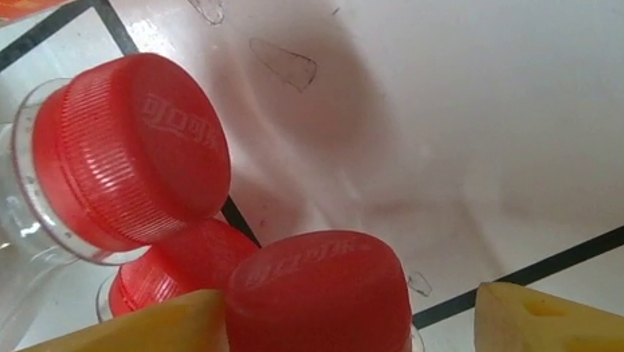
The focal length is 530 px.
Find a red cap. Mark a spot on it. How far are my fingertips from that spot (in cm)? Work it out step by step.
Where the fingertips would meet: at (350, 313), depth: about 9.3 cm
Red cap: at (313, 300), depth: about 7.8 cm
Forward = object depth - fingertip depth = 7.8 - 9.3 = -1.5 cm
Right of the fingertips: about -0.6 cm
Down from the fingertips: about -0.7 cm
Straight-line distance = sqrt(forward^2 + right^2 + down^2) = sqrt((-1.5)^2 + (-0.6)^2 + (-0.7)^2) = 1.8 cm
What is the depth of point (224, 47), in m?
0.114
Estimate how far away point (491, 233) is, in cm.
11.3
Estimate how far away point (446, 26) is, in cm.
10.5
